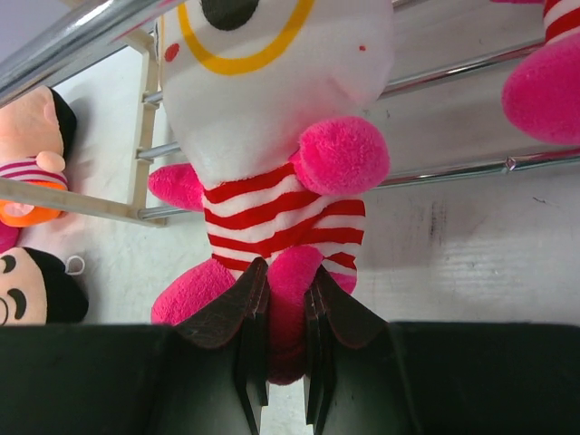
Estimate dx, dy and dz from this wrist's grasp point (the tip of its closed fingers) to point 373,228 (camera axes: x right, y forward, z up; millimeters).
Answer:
(59, 84, 11)

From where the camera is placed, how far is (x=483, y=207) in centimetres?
20.1

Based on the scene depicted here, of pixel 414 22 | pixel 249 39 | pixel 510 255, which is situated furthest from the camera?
pixel 414 22

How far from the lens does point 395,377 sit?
1.19 inches

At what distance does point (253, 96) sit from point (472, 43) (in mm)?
175

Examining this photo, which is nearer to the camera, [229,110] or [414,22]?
[229,110]

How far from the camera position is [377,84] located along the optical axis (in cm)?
12.2

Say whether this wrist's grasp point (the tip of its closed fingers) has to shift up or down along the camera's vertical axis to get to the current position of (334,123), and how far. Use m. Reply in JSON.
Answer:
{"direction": "up", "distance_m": 0.048}

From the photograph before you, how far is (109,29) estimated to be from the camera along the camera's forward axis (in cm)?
8.1

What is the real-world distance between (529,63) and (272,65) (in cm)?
8.3

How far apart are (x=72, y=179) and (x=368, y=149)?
0.463m

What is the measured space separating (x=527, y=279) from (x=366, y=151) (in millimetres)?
136

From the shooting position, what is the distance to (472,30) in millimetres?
219

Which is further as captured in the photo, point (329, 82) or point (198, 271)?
point (198, 271)

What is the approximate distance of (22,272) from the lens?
0.346m

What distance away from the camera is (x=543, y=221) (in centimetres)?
18.5

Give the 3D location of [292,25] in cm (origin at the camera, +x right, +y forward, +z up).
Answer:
(0.1, 10.6, 5.7)

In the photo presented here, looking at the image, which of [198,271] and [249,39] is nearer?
[249,39]

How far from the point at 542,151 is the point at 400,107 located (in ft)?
0.286

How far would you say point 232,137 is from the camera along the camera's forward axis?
0.406 ft

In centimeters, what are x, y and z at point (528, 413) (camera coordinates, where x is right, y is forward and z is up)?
(1.9, 2.8, -1.6)

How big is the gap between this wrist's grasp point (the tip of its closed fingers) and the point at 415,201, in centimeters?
11.4

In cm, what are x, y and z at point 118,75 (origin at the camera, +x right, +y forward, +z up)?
(-21.1, 43.9, 17.5)

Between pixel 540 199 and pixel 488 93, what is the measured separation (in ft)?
0.226

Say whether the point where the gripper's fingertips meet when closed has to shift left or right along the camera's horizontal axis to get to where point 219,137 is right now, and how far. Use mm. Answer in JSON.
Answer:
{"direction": "left", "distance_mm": 21}

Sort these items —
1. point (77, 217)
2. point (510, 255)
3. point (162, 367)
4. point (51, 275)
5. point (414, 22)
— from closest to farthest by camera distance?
point (162, 367), point (510, 255), point (414, 22), point (51, 275), point (77, 217)

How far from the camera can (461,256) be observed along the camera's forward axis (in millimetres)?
203
